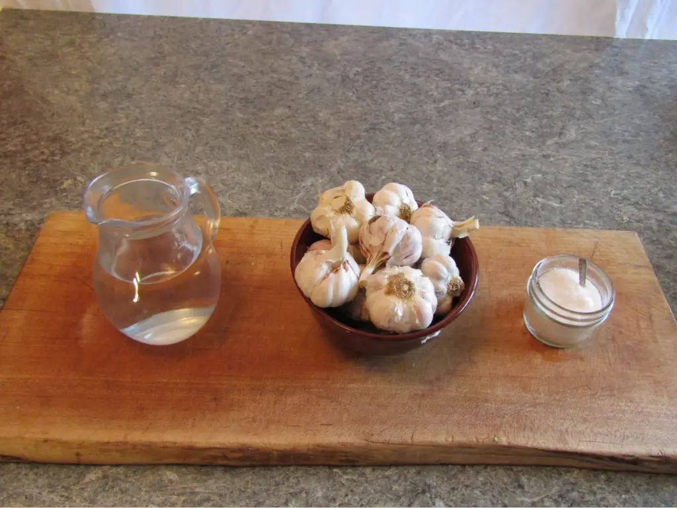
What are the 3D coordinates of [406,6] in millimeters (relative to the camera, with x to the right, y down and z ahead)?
(153, -553, 1299)

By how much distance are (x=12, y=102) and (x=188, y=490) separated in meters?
0.88

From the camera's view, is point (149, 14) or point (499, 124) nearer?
point (499, 124)

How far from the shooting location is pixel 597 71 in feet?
3.99

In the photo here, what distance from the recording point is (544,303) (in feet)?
2.05

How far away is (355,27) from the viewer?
133 cm

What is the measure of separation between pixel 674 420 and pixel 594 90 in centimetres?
78

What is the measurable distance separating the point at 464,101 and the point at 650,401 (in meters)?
0.71

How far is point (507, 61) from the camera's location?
1239 millimetres

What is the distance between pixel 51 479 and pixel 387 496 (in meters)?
0.34

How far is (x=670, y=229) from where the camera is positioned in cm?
90

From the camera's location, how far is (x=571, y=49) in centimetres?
128

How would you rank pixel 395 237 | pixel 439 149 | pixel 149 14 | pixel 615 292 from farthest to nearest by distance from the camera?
pixel 149 14, pixel 439 149, pixel 615 292, pixel 395 237

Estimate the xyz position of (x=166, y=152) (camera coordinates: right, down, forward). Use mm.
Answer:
(-302, -179, 1023)

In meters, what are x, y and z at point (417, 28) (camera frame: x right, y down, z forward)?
(0.18, -0.52, 1.33)

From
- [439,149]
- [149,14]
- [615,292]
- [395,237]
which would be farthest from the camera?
[149,14]

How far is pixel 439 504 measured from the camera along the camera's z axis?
0.57 m

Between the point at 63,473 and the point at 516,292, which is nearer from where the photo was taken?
the point at 63,473

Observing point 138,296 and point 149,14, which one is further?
point 149,14

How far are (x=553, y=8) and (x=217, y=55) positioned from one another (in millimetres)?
746

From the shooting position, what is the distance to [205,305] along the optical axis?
649 millimetres

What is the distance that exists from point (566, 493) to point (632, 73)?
960mm

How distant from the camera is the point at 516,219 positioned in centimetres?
92
